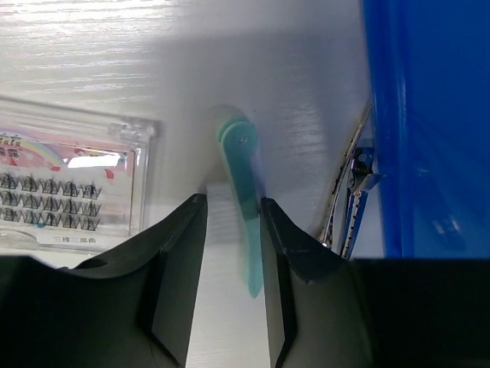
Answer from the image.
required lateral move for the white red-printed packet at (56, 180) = left
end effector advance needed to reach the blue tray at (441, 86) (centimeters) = 2.3
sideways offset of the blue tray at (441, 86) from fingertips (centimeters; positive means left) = -8.1
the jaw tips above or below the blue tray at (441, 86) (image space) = below
